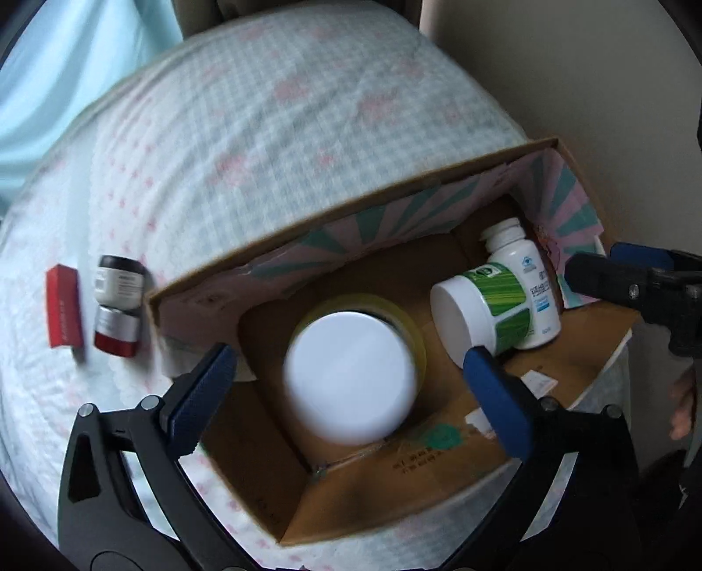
Q: Is the open cardboard box at 211,281 further away from the camera than the yellow tape roll at 413,330? True or false?
A: False.
Q: Does the camera see the bottle at 531,272 at a greater distance than the point at 137,254? True or false?
A: False.
Q: Which has the larger depth value, the white-lidded jar at 351,378 or the point at 394,78?
A: The point at 394,78.
Q: How far is the green jar at 483,308 from where the picture was taken?
A: 6.1 in.
Q: is the point at 330,479 further away than 10 in from cam
True or false?
A: False.
Q: Let me check the distance from the white-lidded jar at 351,378 to the bottle at 531,272.
A: 6.1 in.
Q: What depth would a depth sensor at the camera report for the point at 383,265?
A: 8.7 in.
Q: The point at 248,276 or the point at 458,385: which one is nearer the camera?
A: The point at 248,276.
